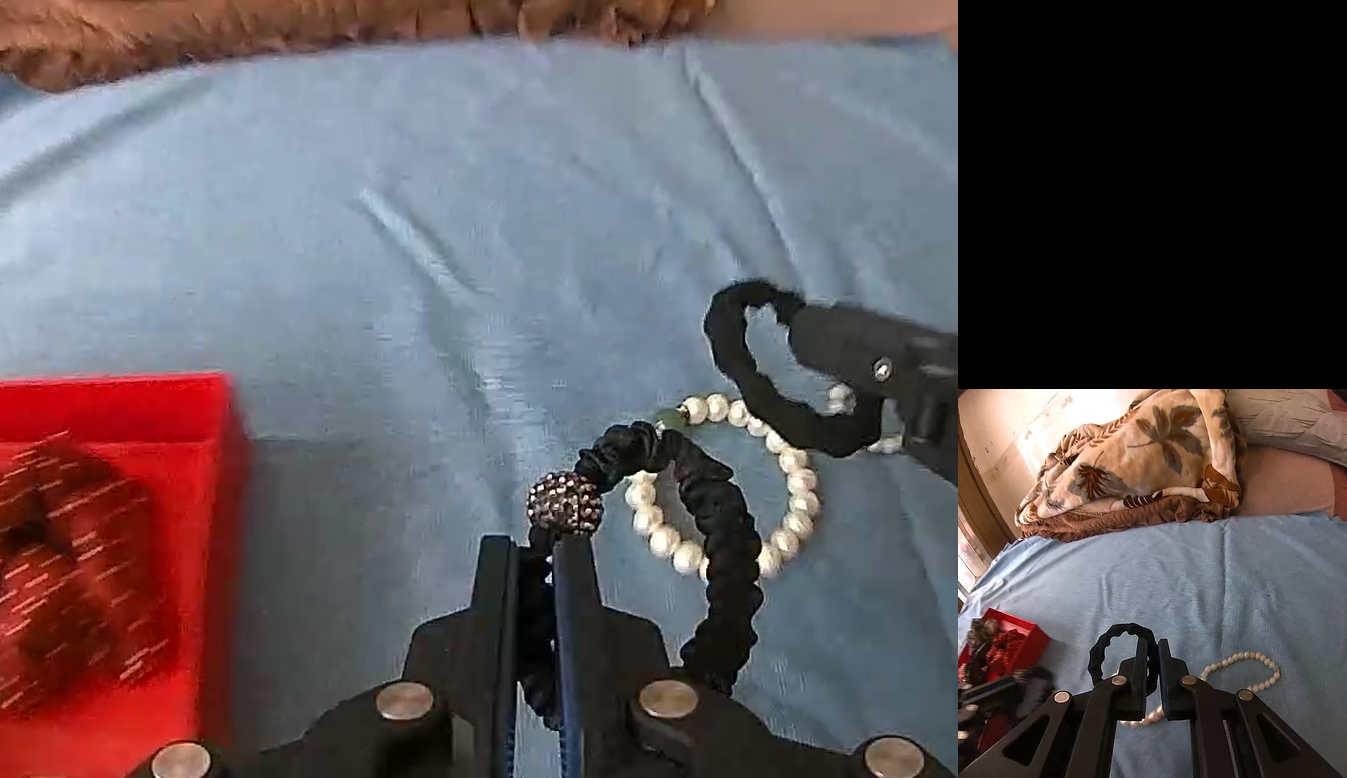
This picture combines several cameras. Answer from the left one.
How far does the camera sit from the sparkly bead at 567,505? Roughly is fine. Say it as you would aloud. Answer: thirteen centimetres
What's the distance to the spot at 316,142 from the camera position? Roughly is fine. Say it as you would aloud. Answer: thirty-five centimetres
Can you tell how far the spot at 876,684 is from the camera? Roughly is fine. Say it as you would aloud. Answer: nineteen centimetres
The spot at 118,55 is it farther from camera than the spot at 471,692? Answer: yes
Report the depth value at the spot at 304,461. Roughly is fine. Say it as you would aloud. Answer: twenty-four centimetres
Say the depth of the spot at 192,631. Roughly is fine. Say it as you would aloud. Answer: sixteen centimetres
